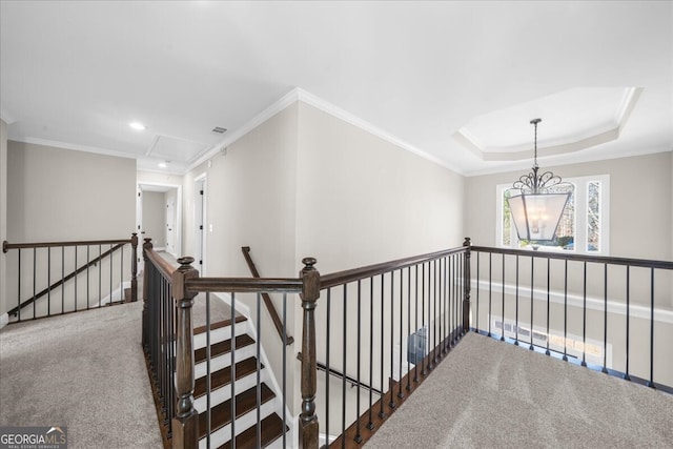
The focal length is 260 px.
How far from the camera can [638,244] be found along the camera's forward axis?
13.6 feet

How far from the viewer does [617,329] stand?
430 centimetres

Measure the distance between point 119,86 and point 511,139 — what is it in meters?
5.45

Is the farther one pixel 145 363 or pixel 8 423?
pixel 145 363

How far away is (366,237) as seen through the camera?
3.23m

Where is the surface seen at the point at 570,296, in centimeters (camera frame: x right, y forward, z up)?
(428, 470, -131)

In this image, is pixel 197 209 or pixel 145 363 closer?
pixel 145 363

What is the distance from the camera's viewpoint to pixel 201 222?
16.7ft

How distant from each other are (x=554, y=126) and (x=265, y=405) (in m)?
5.31

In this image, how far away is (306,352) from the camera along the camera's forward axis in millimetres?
1192

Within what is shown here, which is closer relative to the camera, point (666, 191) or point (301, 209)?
point (301, 209)

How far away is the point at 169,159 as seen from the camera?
516 centimetres

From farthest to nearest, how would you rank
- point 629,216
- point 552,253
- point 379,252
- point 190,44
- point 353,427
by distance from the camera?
1. point 629,216
2. point 379,252
3. point 552,253
4. point 190,44
5. point 353,427

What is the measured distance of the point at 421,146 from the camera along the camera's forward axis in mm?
4168

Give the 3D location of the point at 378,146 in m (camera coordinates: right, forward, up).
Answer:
(0.56, 3.44, 1.04)

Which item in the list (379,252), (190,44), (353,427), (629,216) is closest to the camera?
(353,427)

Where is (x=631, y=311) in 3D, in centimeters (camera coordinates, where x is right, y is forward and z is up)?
(480, 418, -142)

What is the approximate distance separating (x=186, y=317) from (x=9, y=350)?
3.00 meters

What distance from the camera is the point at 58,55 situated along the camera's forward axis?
6.48ft

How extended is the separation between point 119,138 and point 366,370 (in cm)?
485

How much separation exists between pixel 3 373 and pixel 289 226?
2.66 meters

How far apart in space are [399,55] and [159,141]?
12.5 ft

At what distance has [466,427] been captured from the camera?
1.53 meters
